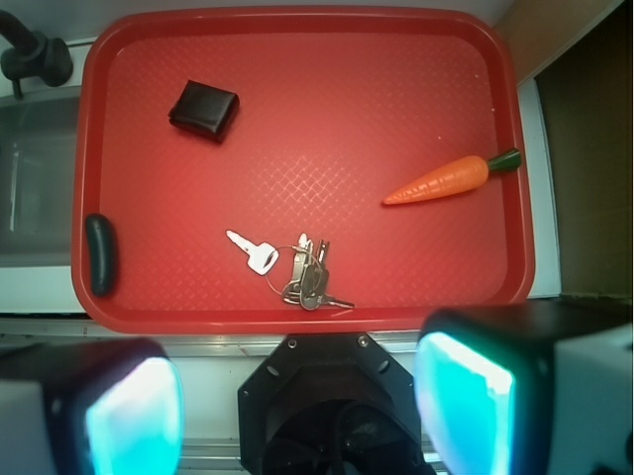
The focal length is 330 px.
Grasp planning: width of the carrot at x=444, y=181 (millimetres)? Reply in plain English.

Maybe 27 mm.

The black box at x=204, y=110: how wide (millimetres)? Reply in plain English.

About 50 mm.

Checking: how far is the black box at x=204, y=110 from my camera right now (millimetres)? Reply in plain English.

Estimated at 284 mm.

Let me know the length of the carrot at x=444, y=181. (Unit: millimetres) Reply in plain English.

Estimated 131 mm.

